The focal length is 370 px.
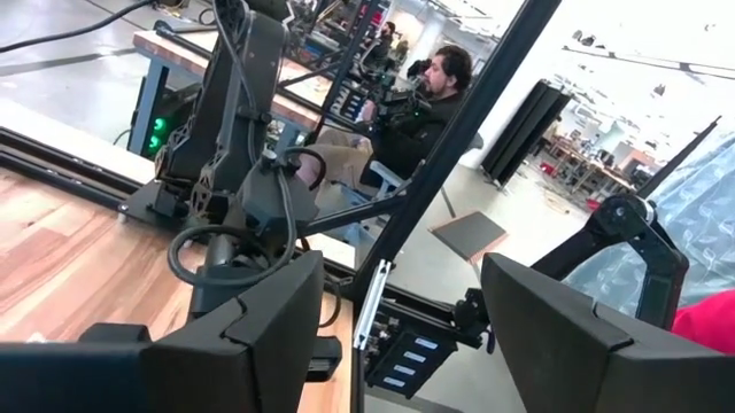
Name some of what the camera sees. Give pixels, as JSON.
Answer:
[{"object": "seated person", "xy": [435, 101]}]

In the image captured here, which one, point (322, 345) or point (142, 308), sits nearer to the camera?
point (322, 345)

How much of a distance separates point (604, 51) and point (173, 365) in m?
5.525

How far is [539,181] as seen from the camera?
5.181 m

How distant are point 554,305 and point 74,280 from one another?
59.1 cm

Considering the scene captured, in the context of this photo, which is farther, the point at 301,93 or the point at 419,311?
the point at 301,93

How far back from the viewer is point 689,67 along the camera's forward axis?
12.020 ft

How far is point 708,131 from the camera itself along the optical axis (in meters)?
2.147

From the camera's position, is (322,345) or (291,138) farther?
(291,138)

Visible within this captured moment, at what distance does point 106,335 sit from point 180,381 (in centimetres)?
28.7

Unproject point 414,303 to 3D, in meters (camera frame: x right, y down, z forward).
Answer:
(0.091, 0.195, 0.776)

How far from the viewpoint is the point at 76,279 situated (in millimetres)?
483

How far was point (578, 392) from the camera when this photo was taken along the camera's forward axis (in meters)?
0.066

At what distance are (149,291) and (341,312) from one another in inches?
12.17

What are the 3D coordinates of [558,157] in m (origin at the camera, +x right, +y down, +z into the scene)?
(2.529, -0.698, 4.968)

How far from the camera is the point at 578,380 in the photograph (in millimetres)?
66

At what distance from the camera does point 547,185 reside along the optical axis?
5.111 m

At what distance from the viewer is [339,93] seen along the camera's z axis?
5.797 feet
